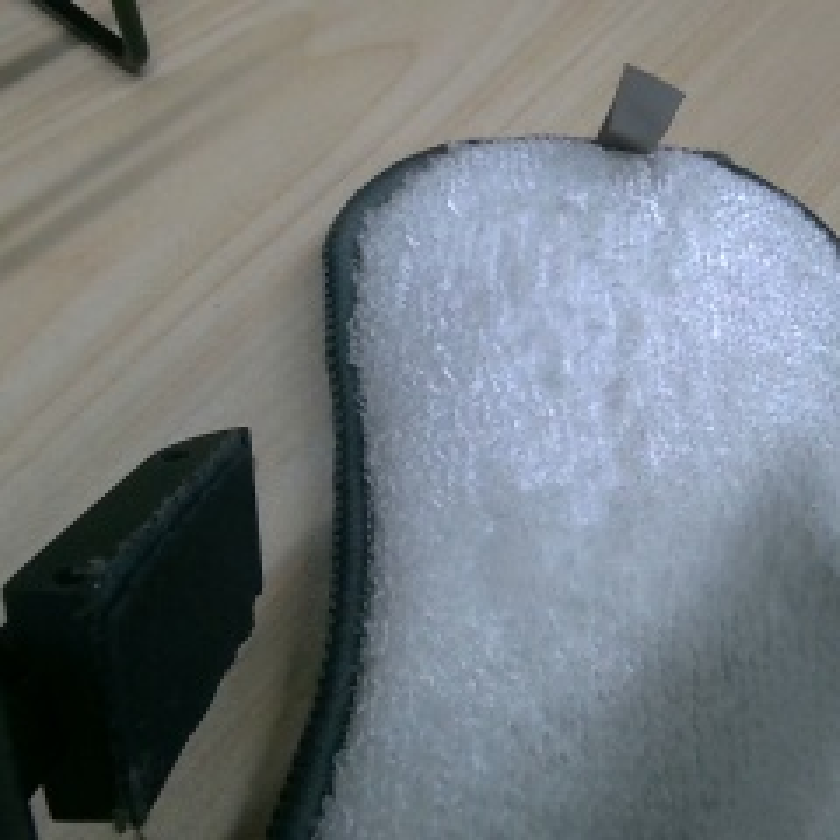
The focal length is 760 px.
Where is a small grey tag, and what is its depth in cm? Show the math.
Position in the image: (642, 106)
Opposite edges: (614, 104), (666, 125)
Span in the image = √((666 - 614)² + (125 - 104)²) = 56 px
Real span ≈ 1.0 cm
Distance from the camera = focal length × real span / span in the image = 760 × 1.0 / 56 = 13.6 cm
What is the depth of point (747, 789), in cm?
8.7
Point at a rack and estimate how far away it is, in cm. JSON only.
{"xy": [127, 50], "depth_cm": 14.3}
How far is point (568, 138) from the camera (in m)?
0.143
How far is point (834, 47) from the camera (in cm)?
18.1
